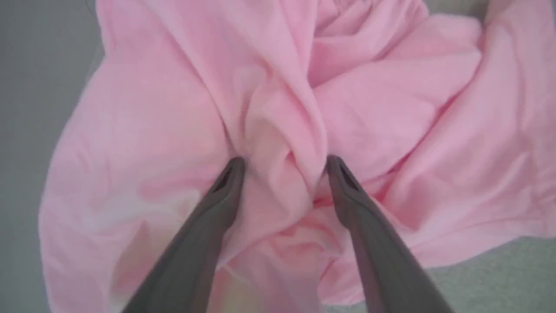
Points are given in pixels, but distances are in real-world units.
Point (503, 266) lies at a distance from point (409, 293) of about 13.2 cm.
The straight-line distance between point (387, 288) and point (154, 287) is 6.0 cm.
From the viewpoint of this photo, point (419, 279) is 5.4 cm away.
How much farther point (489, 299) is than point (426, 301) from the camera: 7.4 cm.
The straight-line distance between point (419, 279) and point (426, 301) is 0.6 cm.
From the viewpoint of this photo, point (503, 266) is 12.1 cm away.
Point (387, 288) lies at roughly 5.5 cm from the camera.
